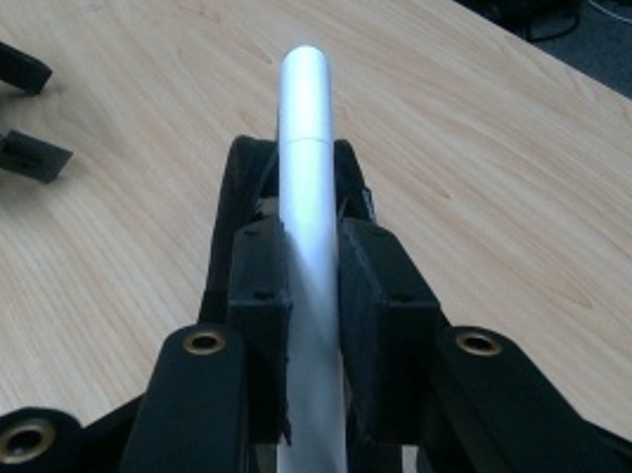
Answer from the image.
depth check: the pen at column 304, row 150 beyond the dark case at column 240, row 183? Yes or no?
no
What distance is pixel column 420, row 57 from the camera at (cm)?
It's 42.8 cm away.
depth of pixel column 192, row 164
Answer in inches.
Estimated at 12.9 in.
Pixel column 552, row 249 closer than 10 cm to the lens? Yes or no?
no
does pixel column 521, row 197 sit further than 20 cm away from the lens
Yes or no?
yes
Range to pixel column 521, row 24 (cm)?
Maybe 170.3 cm.
